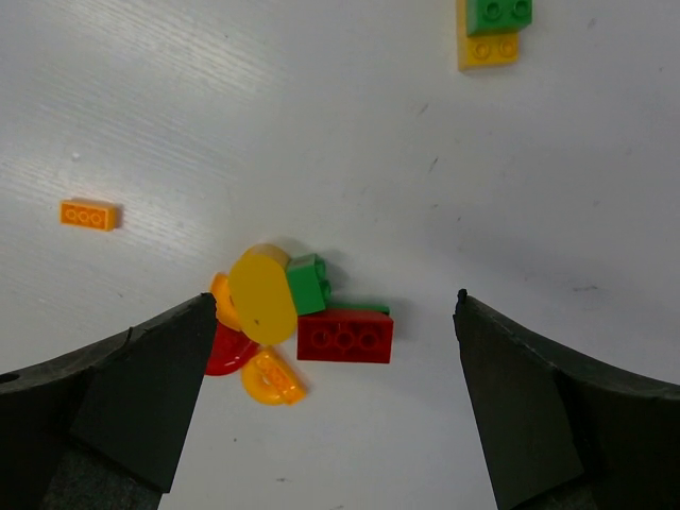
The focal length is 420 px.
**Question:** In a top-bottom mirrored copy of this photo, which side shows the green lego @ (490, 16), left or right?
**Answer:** right

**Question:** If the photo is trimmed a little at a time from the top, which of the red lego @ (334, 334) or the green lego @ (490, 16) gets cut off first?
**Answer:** the green lego

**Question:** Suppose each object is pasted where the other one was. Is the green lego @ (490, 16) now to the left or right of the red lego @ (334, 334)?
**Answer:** left

